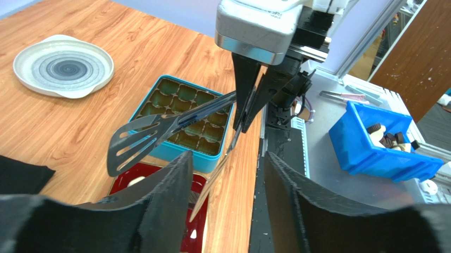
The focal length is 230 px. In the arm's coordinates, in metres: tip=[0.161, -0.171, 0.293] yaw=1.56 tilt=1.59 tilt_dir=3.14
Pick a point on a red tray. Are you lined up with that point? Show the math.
Red tray: pixel (143, 169)
Where the gripper would land if lowered vertically: below the image
Offset right in the image ≈ -0.089 m
Offset up in the image ≈ 0.133 m
Image right, in the arm's axes = (cos(yaw), sin(yaw)) = (cos(1.56), sin(1.56)) = (0.011, 1.000)
Image up, in the arm's axes = (-sin(yaw), cos(yaw)) = (-1.000, 0.011)
Move = offset right × image right + offset up × image up = -0.089 × (0.011, 1.000) + 0.133 × (-1.000, 0.011) = (-0.134, -0.088) m
Target = tip + move = (0.161, -0.171) + (-0.134, -0.088) = (0.027, -0.259) m
Length of the move = √((-0.134)² + (-0.088)²) = 0.160 m
Lined up (within 0.02 m)? 0.160 ≥ 0.02, so no
